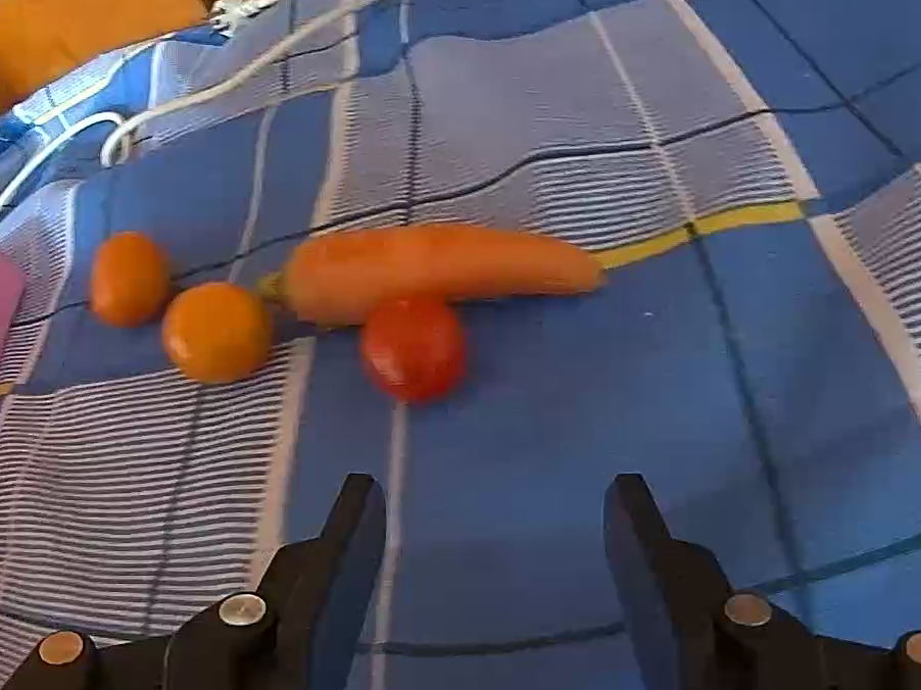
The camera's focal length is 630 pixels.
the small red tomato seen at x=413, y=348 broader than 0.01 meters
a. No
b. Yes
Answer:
b
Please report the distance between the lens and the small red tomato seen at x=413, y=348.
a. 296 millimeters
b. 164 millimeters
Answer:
b
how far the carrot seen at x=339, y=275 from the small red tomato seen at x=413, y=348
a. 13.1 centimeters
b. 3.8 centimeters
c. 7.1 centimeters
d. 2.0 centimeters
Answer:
b
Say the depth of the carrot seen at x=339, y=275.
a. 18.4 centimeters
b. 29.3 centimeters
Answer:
a
